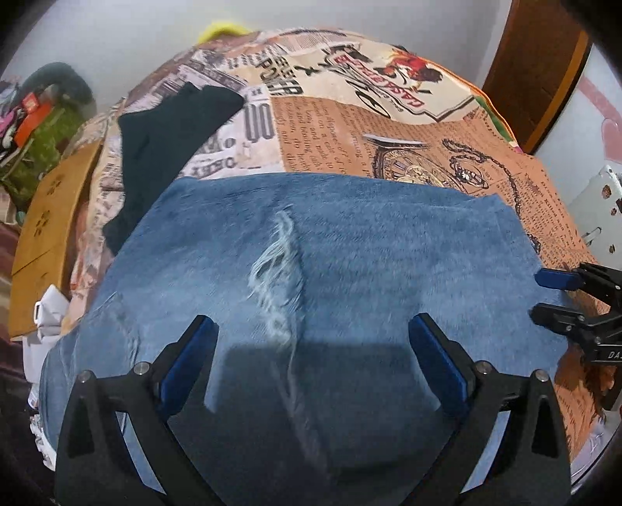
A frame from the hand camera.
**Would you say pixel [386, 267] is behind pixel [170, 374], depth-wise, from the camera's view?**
Yes.

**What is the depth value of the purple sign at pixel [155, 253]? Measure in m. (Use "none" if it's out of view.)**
none

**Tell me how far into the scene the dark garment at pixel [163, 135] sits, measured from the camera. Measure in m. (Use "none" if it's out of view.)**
About 0.299 m.

